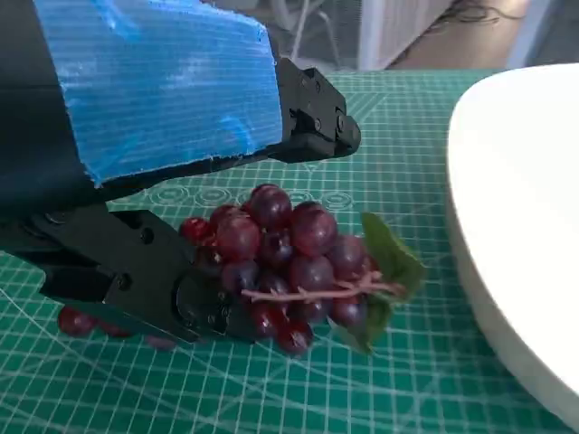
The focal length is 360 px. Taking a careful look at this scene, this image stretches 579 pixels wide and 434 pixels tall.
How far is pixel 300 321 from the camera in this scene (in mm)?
141

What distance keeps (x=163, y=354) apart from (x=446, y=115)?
0.284m

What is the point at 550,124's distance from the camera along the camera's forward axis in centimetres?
22.4

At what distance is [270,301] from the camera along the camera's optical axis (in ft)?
0.449

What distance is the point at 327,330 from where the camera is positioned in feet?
0.570

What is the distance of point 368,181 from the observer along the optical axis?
0.249 meters

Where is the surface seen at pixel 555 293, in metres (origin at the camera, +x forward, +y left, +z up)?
(0.173, -0.132, -0.036)

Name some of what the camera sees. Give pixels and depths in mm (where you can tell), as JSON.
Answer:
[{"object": "plate", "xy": [525, 208]}, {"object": "grapes", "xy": [289, 262], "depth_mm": 140}]

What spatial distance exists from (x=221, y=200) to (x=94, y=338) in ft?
0.364

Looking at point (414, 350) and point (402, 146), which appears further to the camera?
point (402, 146)

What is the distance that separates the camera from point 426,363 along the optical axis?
0.524 feet

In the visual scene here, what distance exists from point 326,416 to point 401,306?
2.59 inches

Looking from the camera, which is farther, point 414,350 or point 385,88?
point 385,88

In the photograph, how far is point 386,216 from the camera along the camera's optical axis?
224 millimetres

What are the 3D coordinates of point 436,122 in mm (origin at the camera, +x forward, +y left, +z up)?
(297, -124, 81)

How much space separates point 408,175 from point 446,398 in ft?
0.489

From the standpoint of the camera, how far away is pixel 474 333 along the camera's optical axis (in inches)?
6.62

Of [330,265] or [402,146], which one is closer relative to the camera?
[330,265]
